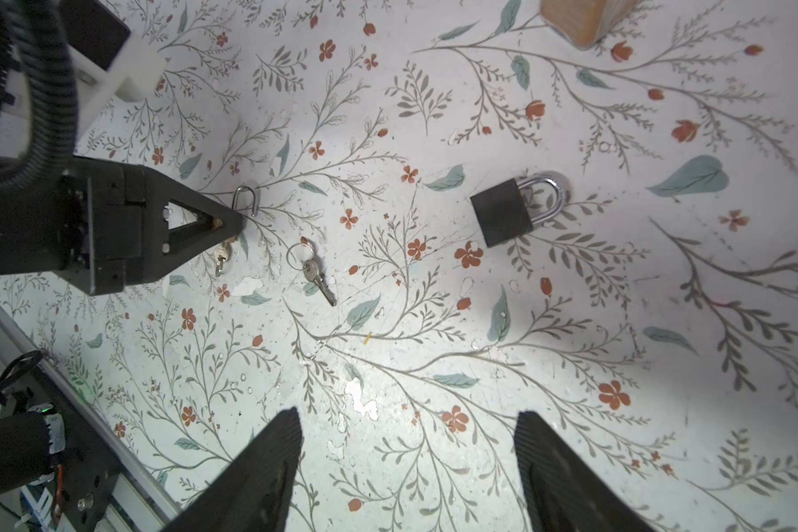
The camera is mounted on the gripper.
(1) What offset, measured in the gripper's frame, separates the fingertips from the black padlock in cm?
Solution: right 5.7, up 3.1, forward 10.6
